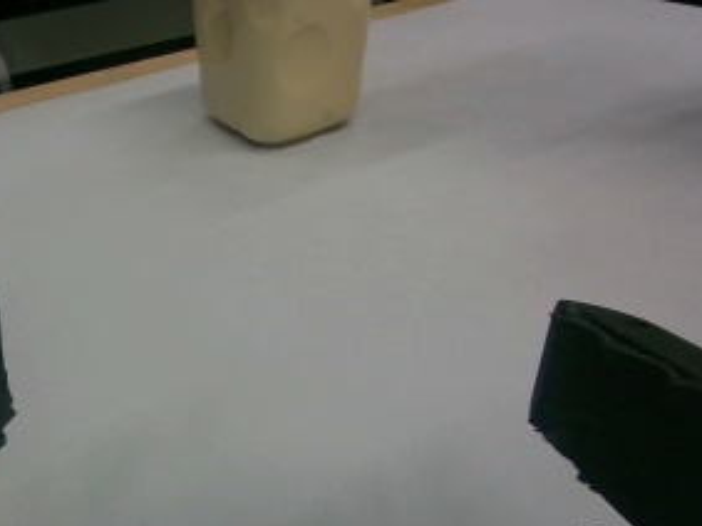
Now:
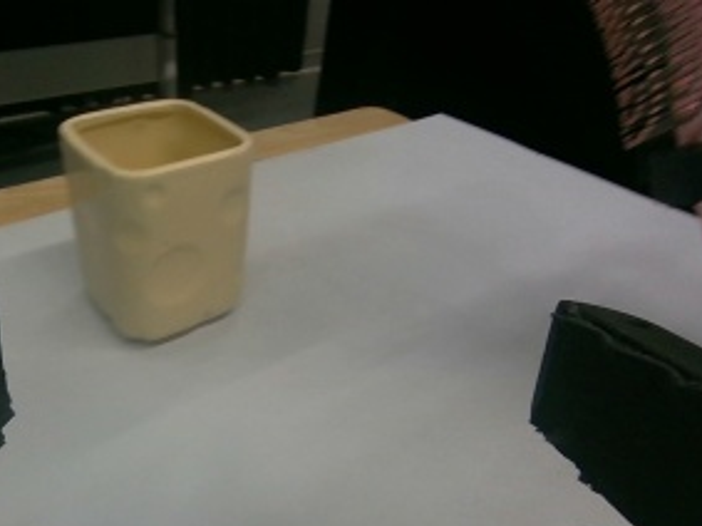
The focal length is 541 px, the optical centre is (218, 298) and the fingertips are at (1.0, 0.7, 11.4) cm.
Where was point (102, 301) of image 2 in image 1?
[224, 115]
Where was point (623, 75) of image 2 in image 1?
out of view
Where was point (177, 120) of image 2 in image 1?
out of view
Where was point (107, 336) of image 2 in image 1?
[231, 146]
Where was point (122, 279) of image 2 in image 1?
[253, 66]
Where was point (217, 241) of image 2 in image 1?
[341, 24]
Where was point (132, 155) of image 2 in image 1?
out of view
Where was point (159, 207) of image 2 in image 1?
out of view
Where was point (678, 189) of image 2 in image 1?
out of view
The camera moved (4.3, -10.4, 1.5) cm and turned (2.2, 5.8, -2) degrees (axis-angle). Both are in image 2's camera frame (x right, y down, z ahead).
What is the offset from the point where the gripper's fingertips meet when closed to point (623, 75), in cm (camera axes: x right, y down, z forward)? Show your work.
Same point in image 1: out of view, so can't triangulate
Estimated depth ≈ 21.3 cm
Right of the camera ≈ 16.2 cm
Down from the camera ≈ -8.9 cm
From the fingertips = (right, down, depth) − fingertips = (16.2, -8.9, 21.3) − (1.0, 0.7, 11.4) = (15.2, -9.6, 9.9) cm
If I closed now, would that point be between the fingertips? no
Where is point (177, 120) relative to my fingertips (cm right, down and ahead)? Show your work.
Same point in image 1: out of view, so can't triangulate
Estimated depth ≈ 31.7 cm
Right of the camera = (x − centre x) × depth ÷ focal length = (177 − 218) × 31.7 ÷ 541 = -2.4 cm
Down from the camera = (y − centre y) × depth ÷ focal length = (120 − 298) × 31.7 ÷ 541 = -10.4 cm
From the fingertips = (right, down, depth) − fingertips = (-2.4, -10.4, 31.7) − (1.0, 0.7, 11.4) = (-3.4, -11.1, 20.3) cm
If I closed now, would that point be between the fingertips? no
